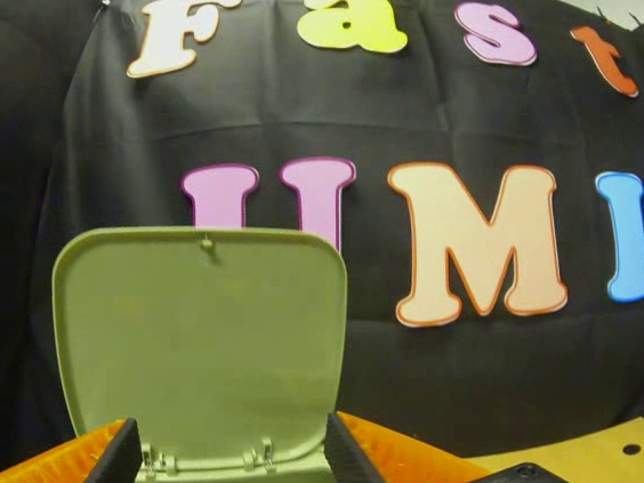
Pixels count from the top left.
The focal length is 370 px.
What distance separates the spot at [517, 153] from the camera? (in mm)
599
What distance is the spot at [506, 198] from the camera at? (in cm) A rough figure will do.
59
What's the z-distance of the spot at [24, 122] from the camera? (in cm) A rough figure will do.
48
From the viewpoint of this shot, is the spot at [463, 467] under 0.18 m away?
yes
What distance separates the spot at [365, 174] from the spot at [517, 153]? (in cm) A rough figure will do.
30
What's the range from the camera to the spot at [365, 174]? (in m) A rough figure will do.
0.61
